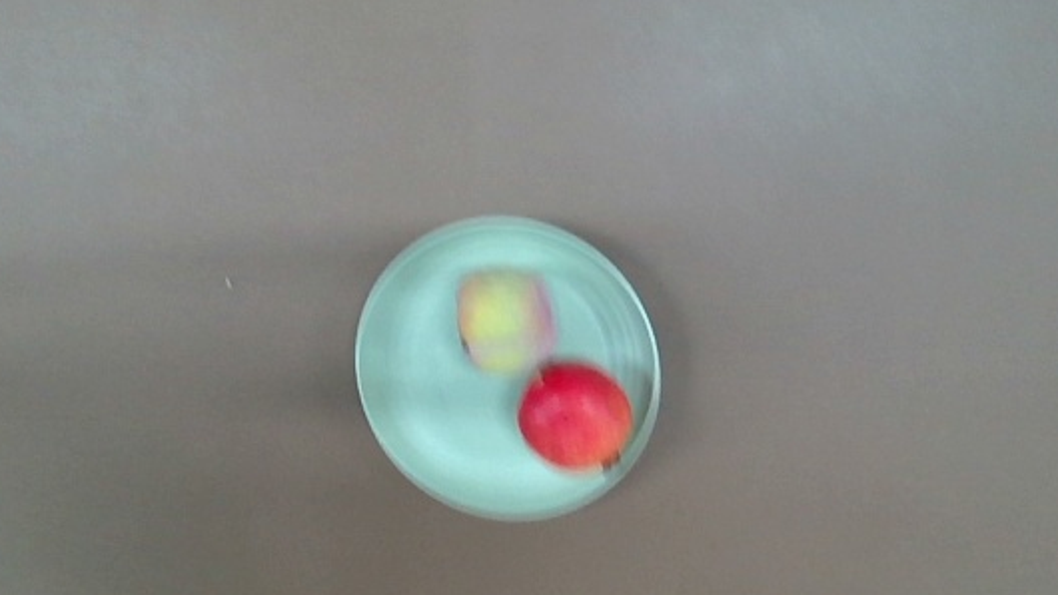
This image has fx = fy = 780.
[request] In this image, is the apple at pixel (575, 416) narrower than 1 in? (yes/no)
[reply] No
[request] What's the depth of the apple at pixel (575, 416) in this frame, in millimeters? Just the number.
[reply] 511
